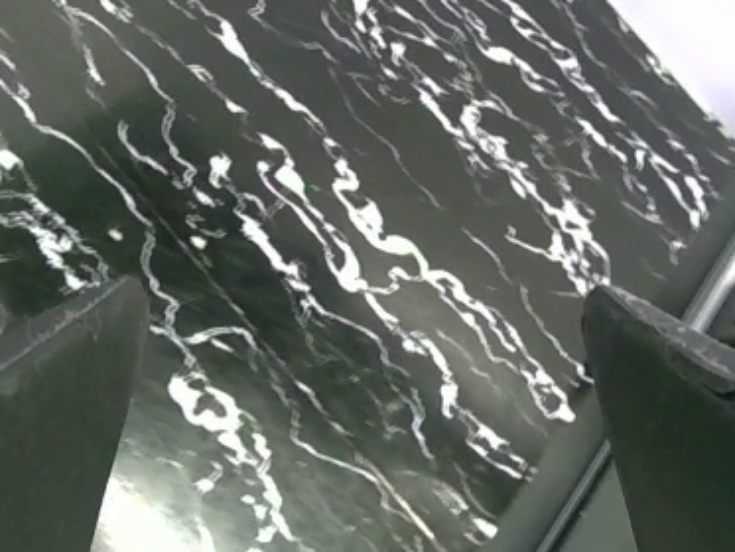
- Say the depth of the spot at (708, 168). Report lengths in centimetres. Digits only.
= 72.2
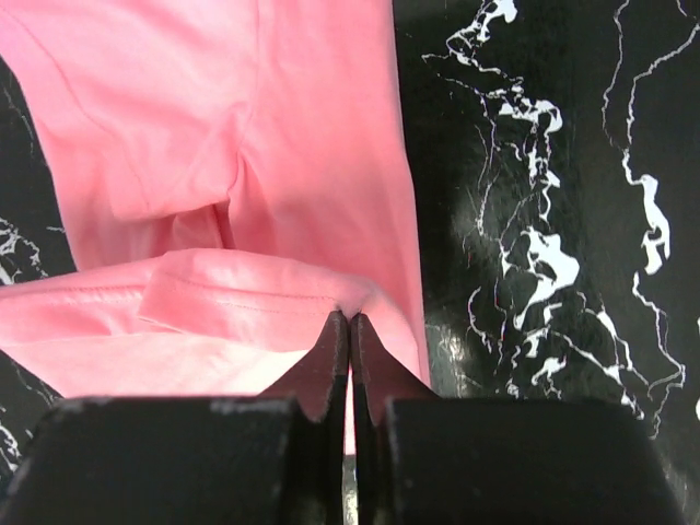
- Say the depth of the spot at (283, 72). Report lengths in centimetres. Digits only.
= 21.5
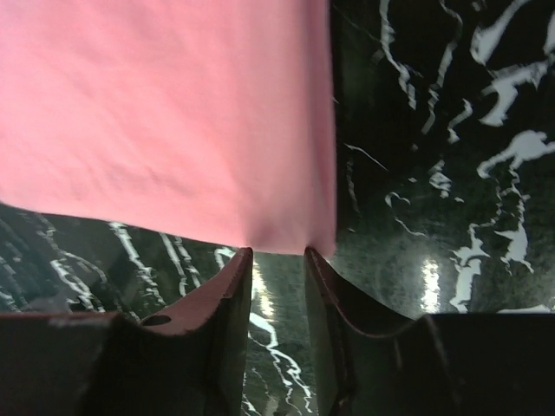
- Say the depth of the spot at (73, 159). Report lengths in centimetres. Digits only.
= 16.1
